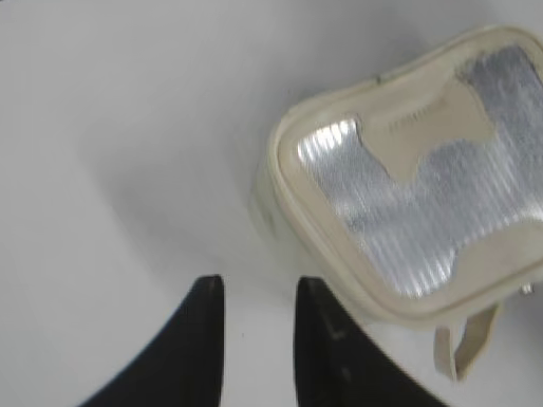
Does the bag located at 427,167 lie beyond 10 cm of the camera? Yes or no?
Yes
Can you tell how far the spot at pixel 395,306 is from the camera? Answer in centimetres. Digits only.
26.9
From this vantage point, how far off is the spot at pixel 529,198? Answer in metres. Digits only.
0.291
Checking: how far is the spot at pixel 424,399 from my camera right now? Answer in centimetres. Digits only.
7.5
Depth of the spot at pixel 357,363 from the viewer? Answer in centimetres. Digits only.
8.4
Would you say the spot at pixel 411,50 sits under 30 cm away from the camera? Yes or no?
No
